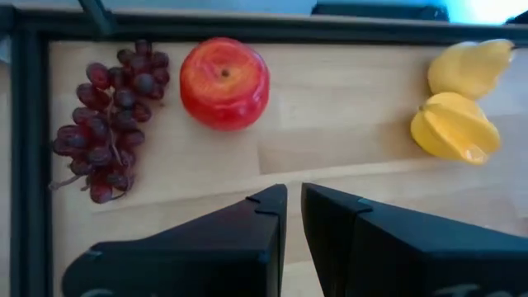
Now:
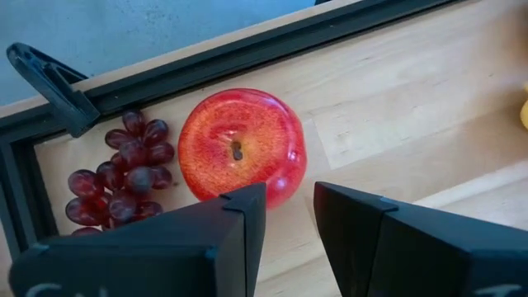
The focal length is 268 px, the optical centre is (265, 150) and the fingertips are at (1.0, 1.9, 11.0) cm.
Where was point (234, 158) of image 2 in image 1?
[219, 81]
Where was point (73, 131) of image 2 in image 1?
[97, 37]
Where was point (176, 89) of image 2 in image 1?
[184, 35]
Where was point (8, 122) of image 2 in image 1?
[44, 14]
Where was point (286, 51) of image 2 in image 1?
[273, 35]
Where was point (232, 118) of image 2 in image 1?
[226, 55]
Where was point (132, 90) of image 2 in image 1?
[151, 24]
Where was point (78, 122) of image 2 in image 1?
[105, 30]
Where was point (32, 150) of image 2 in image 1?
[48, 46]
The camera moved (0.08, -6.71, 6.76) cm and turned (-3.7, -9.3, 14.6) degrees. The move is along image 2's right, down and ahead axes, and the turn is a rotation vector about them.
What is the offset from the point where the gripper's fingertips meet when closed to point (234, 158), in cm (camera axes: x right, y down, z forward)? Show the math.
Match in image 1: (219, 81)
Lens distortion: small
With the camera's turn undone = (219, 81) rotated by (3.7, 9.3, -14.6) degrees = (244, 72)
Shift in y = 72 - 158 = -86 px
Pixels from centre = 72 - 150 = -78 px
Depth = (focal length · move down - pixels from centre · move ahead) / shift = (268 · (-6.71) - (-78) · 6.76) / (-86) = (-1798.28 - (-527.28)) / (-86) = -1271 / (-86) = 14.8 cm
Right of the camera = (x - centre x) · depth / focal length = (234 - 265) · 14.8 / 268 = -1.7 cm
Down from the camera = (y - centre y) · depth / focal length = (158 - 150) · 14.8 / 268 = 0.4 cm
From the fingertips = (right, down, depth) - fingertips = (-1.7, 0.4, 14.8) - (1.0, 1.9, 11.0) = (-2.7, -1.5, 3.8) cm
Between the fingers? no
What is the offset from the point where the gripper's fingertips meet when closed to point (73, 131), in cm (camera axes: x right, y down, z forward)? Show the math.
Match in image 1: (97, 37)
Lens distortion: small
With the camera's turn undone = (97, 37) rotated by (3.7, 9.3, -14.6) degrees = (126, 66)
Shift in y = 66 - 131 = -65 px
Pixels from centre = 66 - 150 = -84 px
Depth = (focal length · move down - pixels from centre · move ahead) / shift = (268 · (-6.71) - (-84) · 6.76) / (-65) = (-1798.28 - (-567.84)) / (-65) = -1230.44 / (-65) = 18.9 cm
Right of the camera ≈ -13.7 cm
Down from the camera ≈ -1.4 cm
From the fingertips = (right, down, depth) - fingertips = (-13.7, -1.4, 18.9) - (1.0, 1.9, 11.0) = (-14.7, -3.3, 7.9) cm
Between the fingers? no
